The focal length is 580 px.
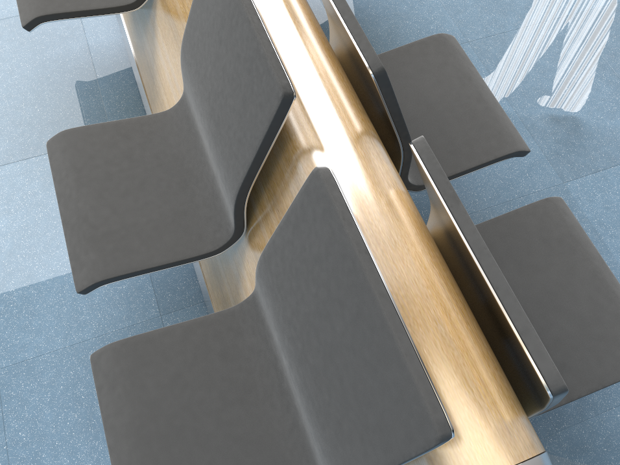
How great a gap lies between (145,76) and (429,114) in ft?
3.52

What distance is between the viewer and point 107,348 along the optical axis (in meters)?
1.33

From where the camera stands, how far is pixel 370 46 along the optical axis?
1133 millimetres

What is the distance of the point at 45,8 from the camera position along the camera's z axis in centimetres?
184

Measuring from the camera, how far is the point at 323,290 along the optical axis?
1014 millimetres

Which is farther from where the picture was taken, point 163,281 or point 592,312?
point 163,281

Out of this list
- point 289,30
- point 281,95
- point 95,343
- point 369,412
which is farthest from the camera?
point 95,343

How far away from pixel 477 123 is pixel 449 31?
922 millimetres

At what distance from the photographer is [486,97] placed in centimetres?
172

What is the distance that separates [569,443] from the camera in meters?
1.65

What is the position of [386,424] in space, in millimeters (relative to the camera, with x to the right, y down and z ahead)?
(118, 298, 890)

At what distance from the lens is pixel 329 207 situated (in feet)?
3.19

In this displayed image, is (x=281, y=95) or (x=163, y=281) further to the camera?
(x=163, y=281)

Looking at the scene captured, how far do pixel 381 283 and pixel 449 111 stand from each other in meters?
0.96

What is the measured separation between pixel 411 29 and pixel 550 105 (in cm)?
65

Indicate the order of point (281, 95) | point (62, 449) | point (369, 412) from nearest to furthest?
point (369, 412)
point (281, 95)
point (62, 449)

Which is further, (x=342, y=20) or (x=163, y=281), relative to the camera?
(x=163, y=281)

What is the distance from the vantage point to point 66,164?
1565 millimetres

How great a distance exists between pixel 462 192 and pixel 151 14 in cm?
124

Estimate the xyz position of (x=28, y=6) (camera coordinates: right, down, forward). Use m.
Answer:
(-0.90, -0.72, 1.85)

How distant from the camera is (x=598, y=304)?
1.41 metres

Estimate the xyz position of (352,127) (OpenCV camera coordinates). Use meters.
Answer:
(0.09, -0.21, 1.18)

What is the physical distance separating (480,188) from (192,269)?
1044 mm
